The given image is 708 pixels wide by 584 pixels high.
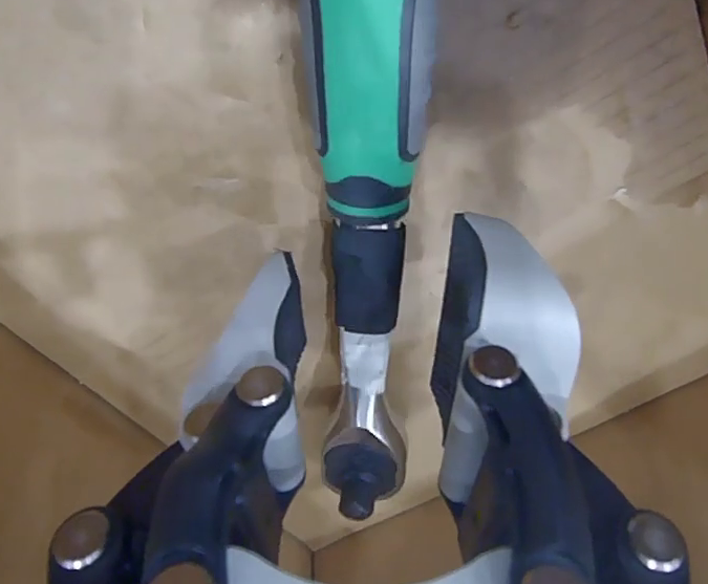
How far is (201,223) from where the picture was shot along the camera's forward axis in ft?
0.492

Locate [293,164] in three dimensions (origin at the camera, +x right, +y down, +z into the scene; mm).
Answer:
(-19, -33, 141)

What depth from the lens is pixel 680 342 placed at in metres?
0.191

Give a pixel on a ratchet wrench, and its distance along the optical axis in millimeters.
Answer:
(366,27), 99 millimeters

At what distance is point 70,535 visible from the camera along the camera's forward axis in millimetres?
76

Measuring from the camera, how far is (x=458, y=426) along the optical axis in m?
0.087

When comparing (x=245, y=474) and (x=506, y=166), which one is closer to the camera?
(x=245, y=474)

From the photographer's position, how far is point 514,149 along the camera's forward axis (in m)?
0.142

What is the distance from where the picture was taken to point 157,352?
0.585 feet

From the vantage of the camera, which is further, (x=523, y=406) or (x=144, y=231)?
(x=144, y=231)

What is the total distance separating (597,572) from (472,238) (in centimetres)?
6.4

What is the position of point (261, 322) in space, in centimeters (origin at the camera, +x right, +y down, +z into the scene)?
(-2.0, 0.8, 10.6)

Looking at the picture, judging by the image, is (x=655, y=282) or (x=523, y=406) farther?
(x=655, y=282)

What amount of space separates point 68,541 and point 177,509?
0.017 metres

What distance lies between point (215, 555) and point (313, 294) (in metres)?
0.105

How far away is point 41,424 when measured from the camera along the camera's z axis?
166 millimetres

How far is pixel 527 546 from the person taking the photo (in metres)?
0.065

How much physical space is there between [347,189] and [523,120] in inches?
2.20
